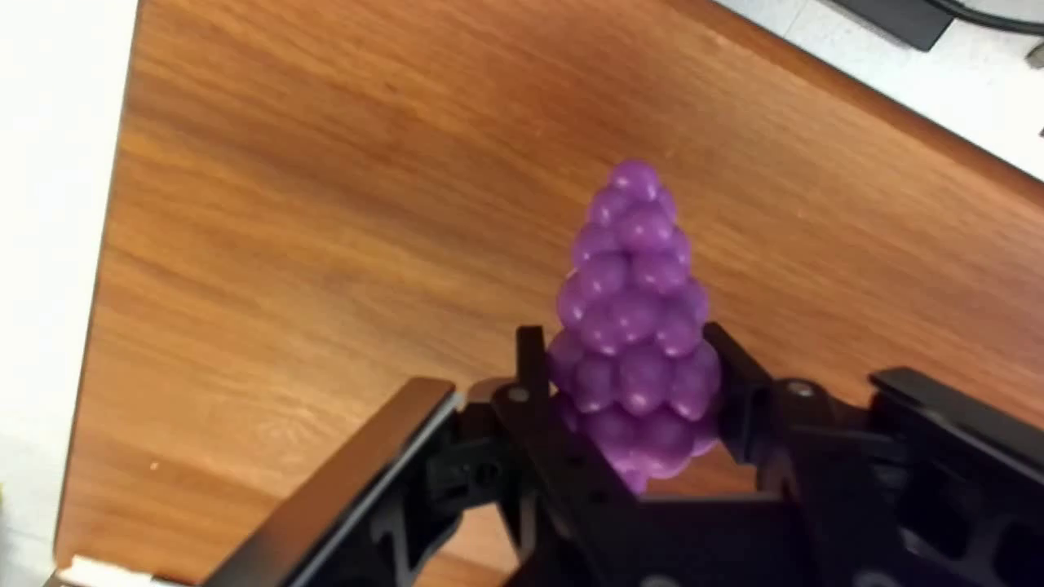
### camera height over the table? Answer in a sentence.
It's 0.189 metres up.

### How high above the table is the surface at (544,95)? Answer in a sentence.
It's 0.000 metres up.

